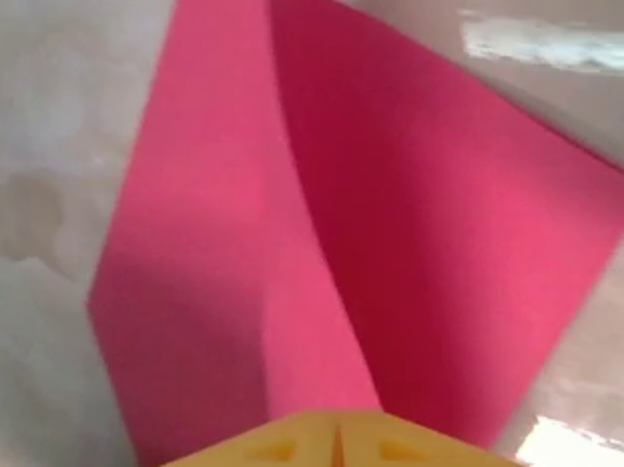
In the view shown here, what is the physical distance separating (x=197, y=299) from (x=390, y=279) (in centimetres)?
5.2

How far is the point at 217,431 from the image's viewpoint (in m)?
0.18

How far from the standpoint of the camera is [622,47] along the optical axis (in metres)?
0.11

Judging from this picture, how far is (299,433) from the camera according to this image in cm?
8.5

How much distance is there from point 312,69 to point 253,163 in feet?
0.08

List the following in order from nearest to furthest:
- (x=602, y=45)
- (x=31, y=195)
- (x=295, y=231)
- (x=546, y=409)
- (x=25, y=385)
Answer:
(x=602, y=45) → (x=546, y=409) → (x=295, y=231) → (x=31, y=195) → (x=25, y=385)

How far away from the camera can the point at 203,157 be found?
0.549 ft

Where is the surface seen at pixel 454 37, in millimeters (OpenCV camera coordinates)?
(24, -33, 128)

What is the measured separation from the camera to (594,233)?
0.12m

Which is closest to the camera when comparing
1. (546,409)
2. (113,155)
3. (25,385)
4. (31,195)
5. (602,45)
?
(602,45)

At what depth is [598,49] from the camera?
0.376ft

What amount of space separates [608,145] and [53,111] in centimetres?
13.4

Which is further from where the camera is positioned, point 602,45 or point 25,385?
point 25,385

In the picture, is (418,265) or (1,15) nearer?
(418,265)

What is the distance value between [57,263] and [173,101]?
64 mm

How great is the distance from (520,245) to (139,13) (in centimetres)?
9.6

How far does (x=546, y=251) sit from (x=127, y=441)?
127 mm

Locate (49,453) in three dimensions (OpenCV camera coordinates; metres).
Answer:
(-0.074, 0.061, 0.231)

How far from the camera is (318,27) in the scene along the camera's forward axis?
142 millimetres

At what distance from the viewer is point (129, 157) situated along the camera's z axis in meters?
0.18

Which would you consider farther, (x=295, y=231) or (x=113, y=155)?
(x=113, y=155)

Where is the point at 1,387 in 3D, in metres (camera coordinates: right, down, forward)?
(-0.091, 0.045, 0.238)

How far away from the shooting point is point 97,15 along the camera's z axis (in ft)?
0.58
